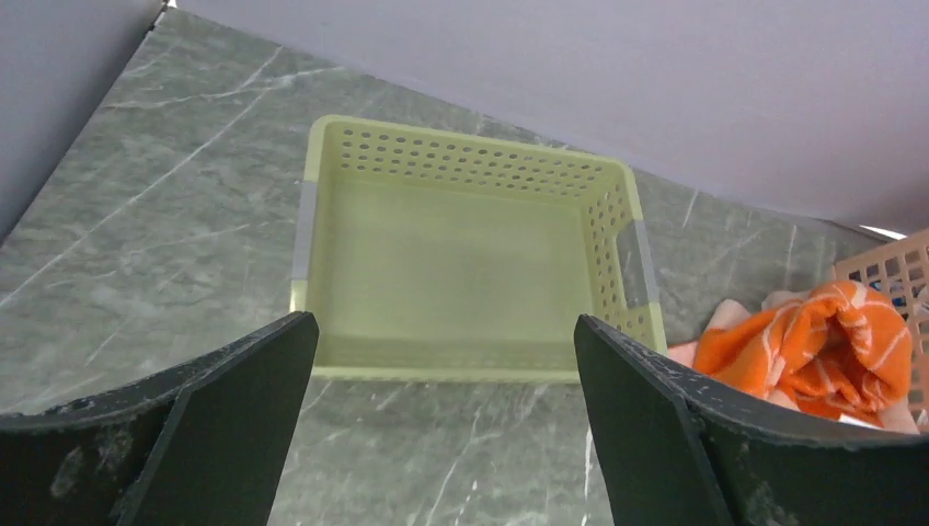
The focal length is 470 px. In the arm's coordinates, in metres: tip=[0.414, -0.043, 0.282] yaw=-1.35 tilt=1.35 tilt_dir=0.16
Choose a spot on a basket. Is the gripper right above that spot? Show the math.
Basket: at (472, 241)
Where the gripper would land: (368, 426)
Offset right in the picture: about 0.084 m
Offset up in the picture: about 0.178 m
Picture right, in the arm's axes = (cos(yaw), sin(yaw)) = (cos(-1.35), sin(-1.35)) = (0.219, -0.976)
Picture up, in the arm's axes = (-sin(yaw), cos(yaw)) = (0.976, 0.219)
Move = offset right * picture right + offset up * picture up = 0.084 * (0.219, -0.976) + 0.178 * (0.976, 0.219) = (0.192, -0.043) m
New position = tip + move = (0.414, -0.043) + (0.192, -0.043) = (0.606, -0.086) m
Distance to move = sqrt(0.192^2 + (-0.043)^2) = 0.197 m
Lined up (within 0.02 m)? 0.197 >= 0.02, so no
